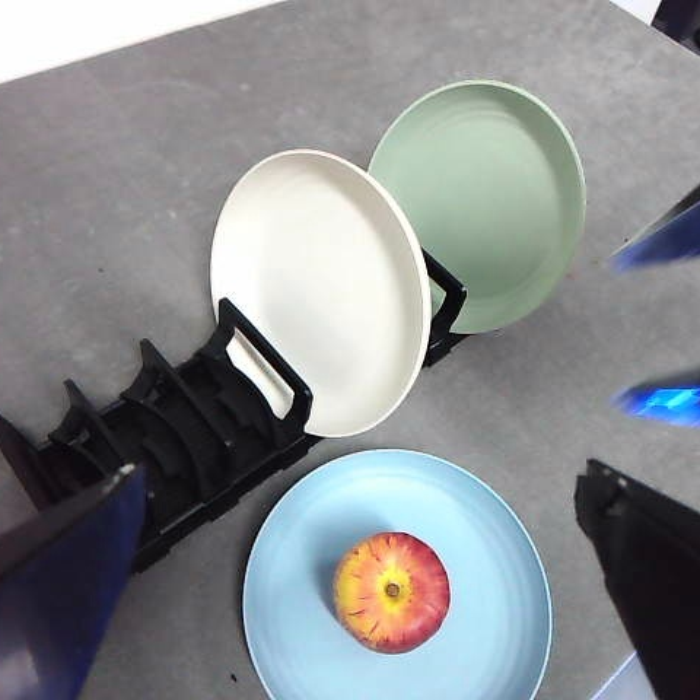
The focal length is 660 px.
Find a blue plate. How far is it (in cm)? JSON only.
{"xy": [487, 652], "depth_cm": 43.1}
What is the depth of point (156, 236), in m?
0.62
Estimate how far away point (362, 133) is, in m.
0.74
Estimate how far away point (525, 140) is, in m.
0.52
